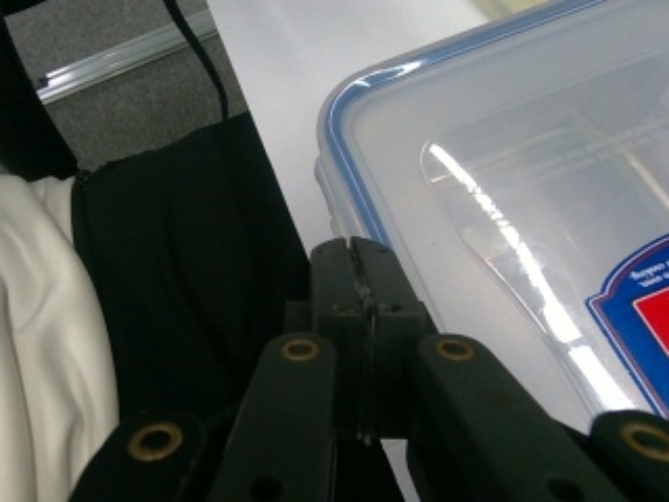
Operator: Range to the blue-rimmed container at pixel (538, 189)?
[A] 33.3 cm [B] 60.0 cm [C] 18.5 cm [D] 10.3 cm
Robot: [C] 18.5 cm
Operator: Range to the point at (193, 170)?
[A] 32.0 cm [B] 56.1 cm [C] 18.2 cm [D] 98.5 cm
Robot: [A] 32.0 cm
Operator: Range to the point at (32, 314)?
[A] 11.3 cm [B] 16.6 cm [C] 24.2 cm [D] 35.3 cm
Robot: [C] 24.2 cm
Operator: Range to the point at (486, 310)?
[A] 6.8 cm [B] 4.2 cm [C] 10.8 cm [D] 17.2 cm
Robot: [D] 17.2 cm
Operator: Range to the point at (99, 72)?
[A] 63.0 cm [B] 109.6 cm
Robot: [B] 109.6 cm
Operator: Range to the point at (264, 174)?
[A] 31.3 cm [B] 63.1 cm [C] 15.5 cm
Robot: [A] 31.3 cm
